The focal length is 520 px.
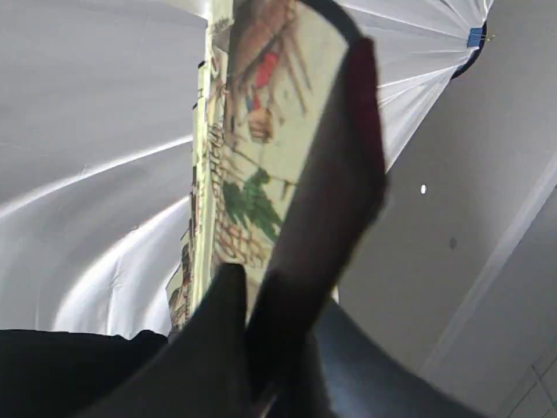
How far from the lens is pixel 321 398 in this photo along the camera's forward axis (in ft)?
0.223

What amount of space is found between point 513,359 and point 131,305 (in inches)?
134.51

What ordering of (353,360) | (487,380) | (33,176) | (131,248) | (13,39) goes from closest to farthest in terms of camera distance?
(353,360), (13,39), (33,176), (131,248), (487,380)

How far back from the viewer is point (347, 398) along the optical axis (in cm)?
6.7

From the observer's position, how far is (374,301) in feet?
14.611

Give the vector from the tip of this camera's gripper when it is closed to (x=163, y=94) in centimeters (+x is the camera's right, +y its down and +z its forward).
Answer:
(-30.5, -33.1, 125.8)

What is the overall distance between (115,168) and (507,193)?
2.875m

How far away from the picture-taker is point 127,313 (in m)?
2.050

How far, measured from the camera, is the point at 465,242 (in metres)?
3.853

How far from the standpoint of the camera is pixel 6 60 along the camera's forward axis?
124.1cm

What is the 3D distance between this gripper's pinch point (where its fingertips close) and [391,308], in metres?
4.428

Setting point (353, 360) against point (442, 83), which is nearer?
point (353, 360)

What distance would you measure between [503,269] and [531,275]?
22.2 centimetres

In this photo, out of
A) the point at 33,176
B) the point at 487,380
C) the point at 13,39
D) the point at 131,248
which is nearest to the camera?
the point at 13,39

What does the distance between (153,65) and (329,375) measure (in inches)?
53.26

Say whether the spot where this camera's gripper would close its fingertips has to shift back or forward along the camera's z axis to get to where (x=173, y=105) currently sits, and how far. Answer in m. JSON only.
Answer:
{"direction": "forward", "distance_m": 1.283}

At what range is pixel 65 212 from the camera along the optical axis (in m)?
1.597

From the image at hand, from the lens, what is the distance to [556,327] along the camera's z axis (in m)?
4.143

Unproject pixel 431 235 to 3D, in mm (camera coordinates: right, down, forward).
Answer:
(1145, 195, 4007)

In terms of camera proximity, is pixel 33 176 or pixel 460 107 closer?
pixel 33 176

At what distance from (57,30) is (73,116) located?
23.3cm

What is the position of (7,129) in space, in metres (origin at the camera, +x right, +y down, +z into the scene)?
(-0.716, -0.209, 1.353)

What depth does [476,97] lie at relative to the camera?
3.541m

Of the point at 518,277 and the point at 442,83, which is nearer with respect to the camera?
the point at 442,83

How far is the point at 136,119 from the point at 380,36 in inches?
28.42

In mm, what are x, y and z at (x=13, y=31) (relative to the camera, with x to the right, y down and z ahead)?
(-631, -421, 1205)

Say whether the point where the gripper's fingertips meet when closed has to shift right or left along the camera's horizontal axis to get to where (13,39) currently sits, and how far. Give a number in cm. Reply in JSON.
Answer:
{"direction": "left", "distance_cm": 63.2}
